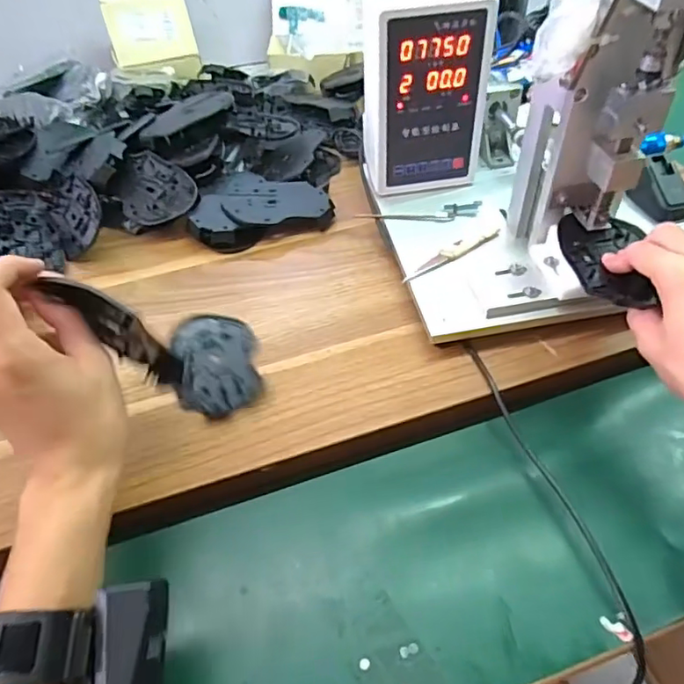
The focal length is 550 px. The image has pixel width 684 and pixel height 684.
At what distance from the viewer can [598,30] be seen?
1.157 feet

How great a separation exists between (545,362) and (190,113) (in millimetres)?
468

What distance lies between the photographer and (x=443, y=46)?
1.615 ft

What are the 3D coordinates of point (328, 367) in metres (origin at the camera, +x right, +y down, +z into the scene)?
(-0.011, 0.022, 0.462)

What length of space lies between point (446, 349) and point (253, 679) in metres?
0.28

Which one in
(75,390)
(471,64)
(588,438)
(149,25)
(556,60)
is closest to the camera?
(75,390)

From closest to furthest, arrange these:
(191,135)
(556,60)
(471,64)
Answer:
(556,60)
(471,64)
(191,135)

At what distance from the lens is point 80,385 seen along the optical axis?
326mm

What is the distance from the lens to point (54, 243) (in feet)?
1.92

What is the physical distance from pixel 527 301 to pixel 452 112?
0.21 meters

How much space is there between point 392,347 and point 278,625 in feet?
0.75

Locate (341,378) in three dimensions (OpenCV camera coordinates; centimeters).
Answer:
(0.0, 3.0, 45.2)

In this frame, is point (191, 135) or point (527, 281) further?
point (191, 135)

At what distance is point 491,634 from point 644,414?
224 millimetres

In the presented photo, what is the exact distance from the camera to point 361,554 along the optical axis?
379mm

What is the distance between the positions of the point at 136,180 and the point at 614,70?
46.4 centimetres

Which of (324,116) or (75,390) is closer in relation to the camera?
(75,390)

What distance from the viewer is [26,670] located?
27.0 centimetres

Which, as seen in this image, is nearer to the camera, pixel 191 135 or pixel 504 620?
pixel 504 620

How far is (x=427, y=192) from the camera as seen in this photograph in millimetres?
585

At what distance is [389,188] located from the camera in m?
0.58

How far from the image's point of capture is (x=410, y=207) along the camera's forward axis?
569mm

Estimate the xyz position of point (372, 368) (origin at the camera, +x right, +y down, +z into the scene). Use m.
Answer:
(0.025, 0.022, 0.459)
